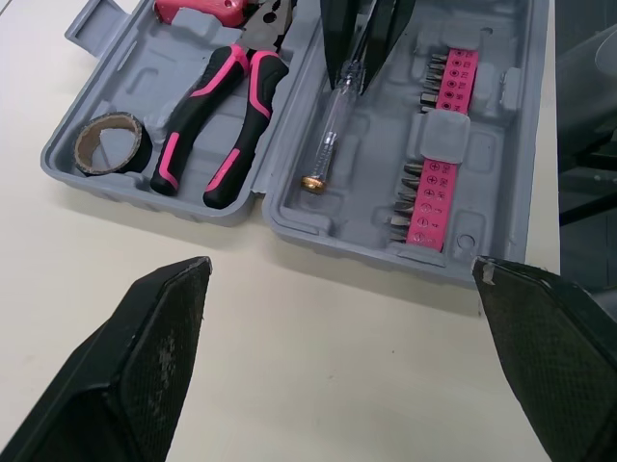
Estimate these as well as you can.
Q: What's the distance to the spot at [63, 171] from the camera position?
(A) 202 mm
(B) 398 mm
(C) 103 mm
(D) 52 mm
A: A
Q: Find the real distance, not the image one, between the grey tool case near [366, 206] and the tape roll near [108, 143].
(A) 80 mm
(B) 148 mm
(C) 44 mm
(D) 24 mm
A: B
Q: Let me know the depth of the tape roll near [108, 143].
(A) 212 mm
(B) 107 mm
A: A
Q: How far into the scene is the grey tool case near [366, 206], counting from the camera?
(A) 371 mm
(B) 733 mm
(C) 1449 mm
(D) 187 mm
A: D
Q: Could you estimate how far the spot at [3, 242] is from the camera?
(A) 136 mm
(B) 202 mm
A: B
Q: Depth of the spot at [170, 28] from the viewer?
(A) 715 mm
(B) 146 mm
(C) 421 mm
(D) 248 mm
A: D
Q: Could you work out the distance between the spot at [63, 171] and the spot at [280, 145]?
(A) 76 mm
(B) 118 mm
A: B
